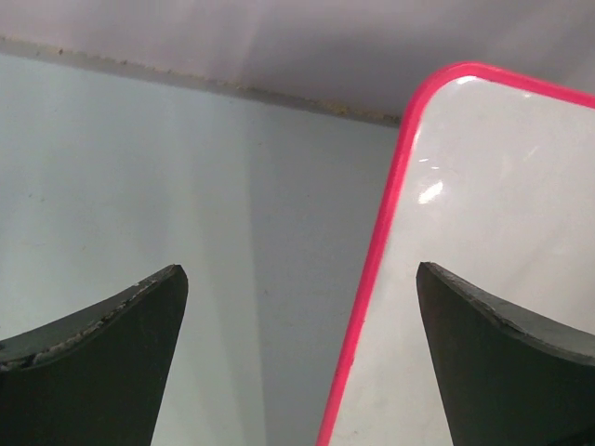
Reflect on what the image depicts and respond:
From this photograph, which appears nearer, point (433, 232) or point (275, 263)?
point (433, 232)

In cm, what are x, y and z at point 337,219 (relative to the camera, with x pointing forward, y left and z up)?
(39.8, -3.9, 0.3)

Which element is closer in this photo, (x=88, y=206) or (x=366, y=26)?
(x=88, y=206)

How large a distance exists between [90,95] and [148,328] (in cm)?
32.1

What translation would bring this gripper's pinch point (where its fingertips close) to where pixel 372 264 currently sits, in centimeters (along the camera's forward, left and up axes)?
(2.8, -3.2, 0.1)

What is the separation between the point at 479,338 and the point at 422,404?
14.9 centimetres

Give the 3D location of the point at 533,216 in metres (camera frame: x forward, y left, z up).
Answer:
(0.195, -0.117, 0.003)

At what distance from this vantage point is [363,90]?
0.475 metres

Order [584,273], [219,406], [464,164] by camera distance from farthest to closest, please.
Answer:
[219,406] > [584,273] > [464,164]

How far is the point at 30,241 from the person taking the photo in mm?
290

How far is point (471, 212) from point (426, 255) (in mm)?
29

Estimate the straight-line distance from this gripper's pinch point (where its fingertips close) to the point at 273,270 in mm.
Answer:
202

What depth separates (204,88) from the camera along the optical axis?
1.409 ft

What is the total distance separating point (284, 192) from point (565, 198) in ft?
0.798

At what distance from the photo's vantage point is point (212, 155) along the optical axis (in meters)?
0.380

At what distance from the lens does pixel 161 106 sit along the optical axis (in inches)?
15.13

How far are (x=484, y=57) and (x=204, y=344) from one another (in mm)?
419

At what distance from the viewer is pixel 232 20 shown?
0.377 metres

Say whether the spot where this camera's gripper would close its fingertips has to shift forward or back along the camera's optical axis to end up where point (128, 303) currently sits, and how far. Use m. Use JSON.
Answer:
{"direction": "back", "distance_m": 0.045}

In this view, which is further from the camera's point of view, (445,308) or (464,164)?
(464,164)

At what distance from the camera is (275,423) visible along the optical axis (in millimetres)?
294

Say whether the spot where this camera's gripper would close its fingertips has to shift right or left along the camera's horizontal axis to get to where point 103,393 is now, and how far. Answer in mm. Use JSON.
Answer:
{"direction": "left", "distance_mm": 45}

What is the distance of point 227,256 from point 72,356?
262 millimetres

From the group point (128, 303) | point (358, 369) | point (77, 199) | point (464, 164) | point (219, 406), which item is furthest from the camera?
point (77, 199)

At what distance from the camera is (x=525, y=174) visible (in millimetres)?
184

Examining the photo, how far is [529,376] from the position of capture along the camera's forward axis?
0.075 metres

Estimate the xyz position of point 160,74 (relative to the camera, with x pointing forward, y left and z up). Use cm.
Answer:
(41.6, 14.2, 15.4)
